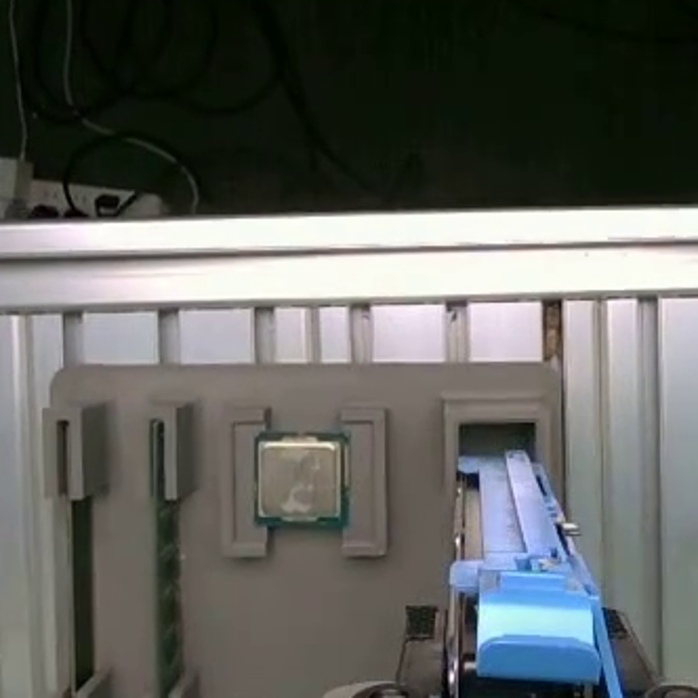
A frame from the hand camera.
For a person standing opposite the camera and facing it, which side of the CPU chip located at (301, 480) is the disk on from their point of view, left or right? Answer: Left.
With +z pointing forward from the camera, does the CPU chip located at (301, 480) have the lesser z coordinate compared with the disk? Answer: No.
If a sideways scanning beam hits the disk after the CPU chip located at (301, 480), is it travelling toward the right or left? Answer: Right.
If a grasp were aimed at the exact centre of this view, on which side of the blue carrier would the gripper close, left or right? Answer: Left.
